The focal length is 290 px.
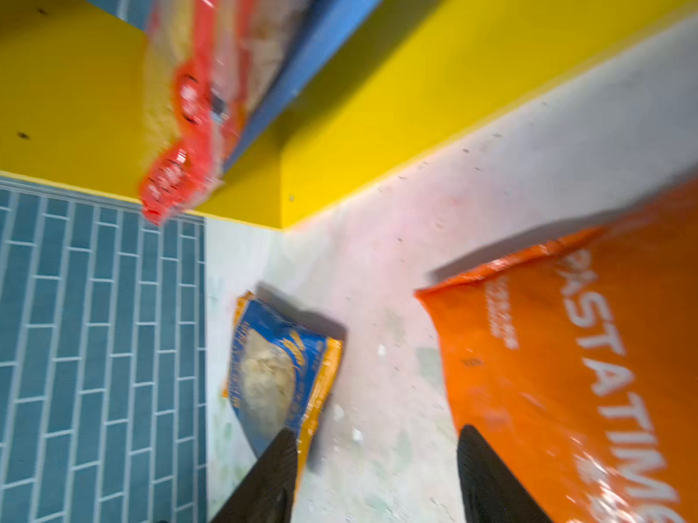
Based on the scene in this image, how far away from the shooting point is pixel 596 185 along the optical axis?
0.174 meters

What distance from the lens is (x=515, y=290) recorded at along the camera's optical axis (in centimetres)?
17.0

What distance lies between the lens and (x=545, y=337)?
0.490ft

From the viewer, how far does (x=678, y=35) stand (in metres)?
0.154

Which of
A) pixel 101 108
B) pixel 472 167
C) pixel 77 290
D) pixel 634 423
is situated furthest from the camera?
pixel 77 290

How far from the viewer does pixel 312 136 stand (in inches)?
16.33

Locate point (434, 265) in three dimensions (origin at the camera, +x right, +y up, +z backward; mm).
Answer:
(78, -4, -258)

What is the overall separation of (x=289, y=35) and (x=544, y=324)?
0.204 metres

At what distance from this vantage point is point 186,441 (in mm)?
693

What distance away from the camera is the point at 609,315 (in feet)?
0.426

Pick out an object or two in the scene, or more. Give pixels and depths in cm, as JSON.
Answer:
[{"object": "orange PASTATIME bag", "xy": [649, 362], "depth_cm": 11.6}]

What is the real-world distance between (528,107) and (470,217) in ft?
0.272

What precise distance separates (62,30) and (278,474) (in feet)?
1.521

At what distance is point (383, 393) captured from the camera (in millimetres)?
288

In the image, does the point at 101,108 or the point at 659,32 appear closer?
the point at 659,32

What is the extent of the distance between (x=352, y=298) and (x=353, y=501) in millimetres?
201

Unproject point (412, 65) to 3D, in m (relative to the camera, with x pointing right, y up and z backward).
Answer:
(0.063, 0.177, -0.287)

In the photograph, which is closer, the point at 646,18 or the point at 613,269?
the point at 613,269
